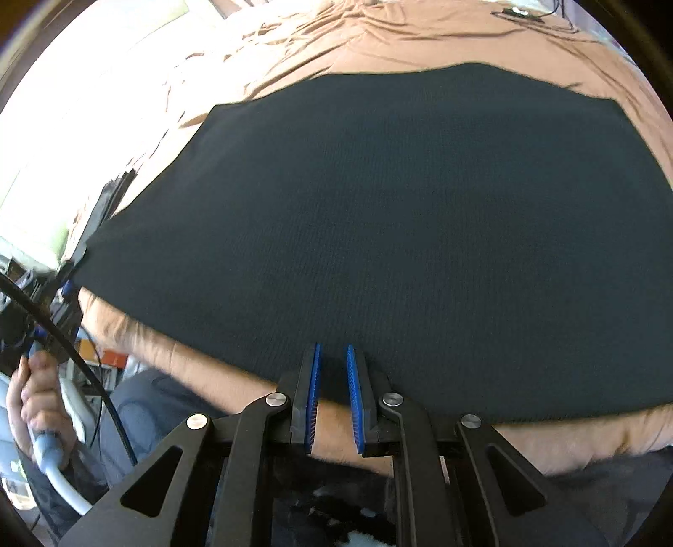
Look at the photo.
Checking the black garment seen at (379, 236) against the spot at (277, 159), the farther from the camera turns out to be the spot at (277, 159).
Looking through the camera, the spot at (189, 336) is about 16.4 cm away.
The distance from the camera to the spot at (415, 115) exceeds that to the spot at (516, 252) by 5.7 cm.
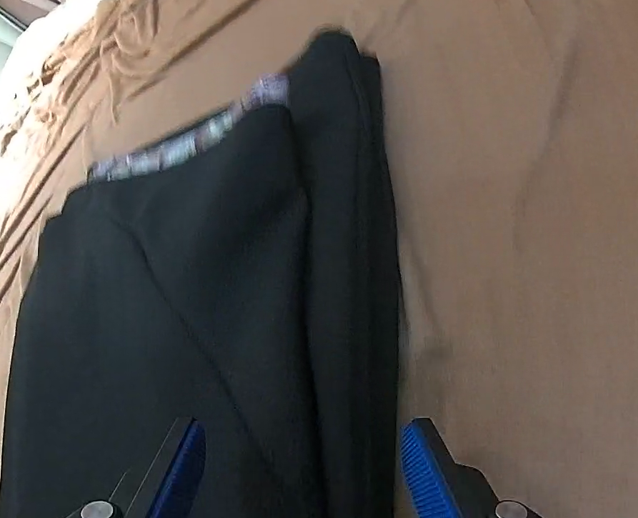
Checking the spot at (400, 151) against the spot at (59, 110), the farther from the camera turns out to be the spot at (59, 110).
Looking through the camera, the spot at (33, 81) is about 92.1 cm away.
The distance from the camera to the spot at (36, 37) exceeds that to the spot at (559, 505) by 98.1 cm.
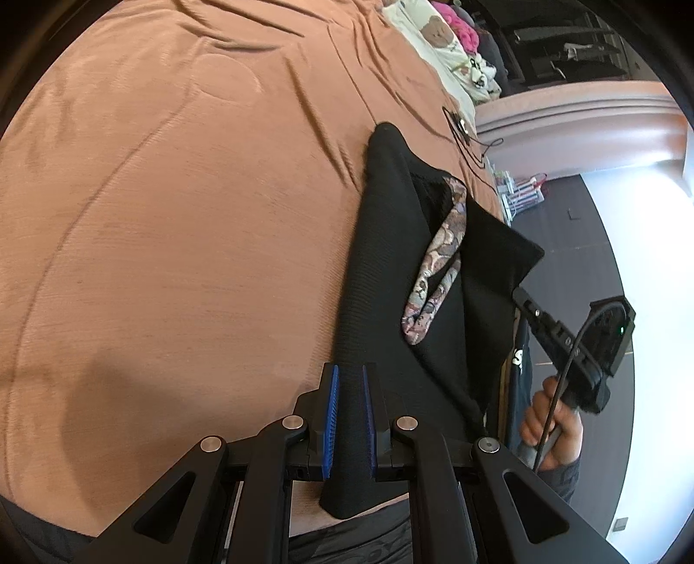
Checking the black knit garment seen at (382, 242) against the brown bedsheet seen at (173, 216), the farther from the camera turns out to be the black knit garment.
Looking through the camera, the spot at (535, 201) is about 152.7 cm away.
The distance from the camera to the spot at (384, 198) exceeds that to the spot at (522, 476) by 15.8 cm.
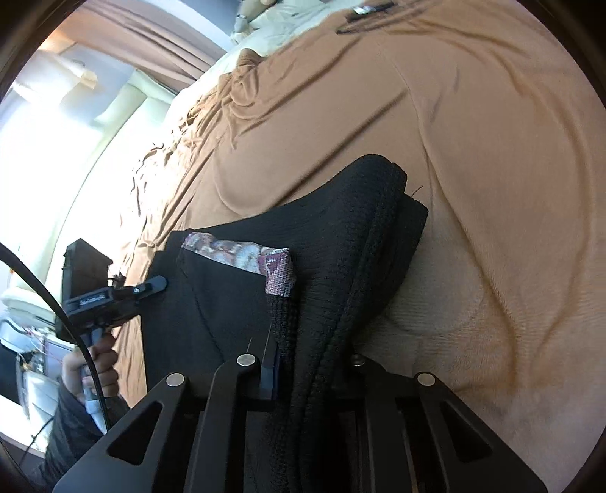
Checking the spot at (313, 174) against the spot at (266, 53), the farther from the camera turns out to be the spot at (266, 53).
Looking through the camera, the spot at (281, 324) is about 10.6 cm away.
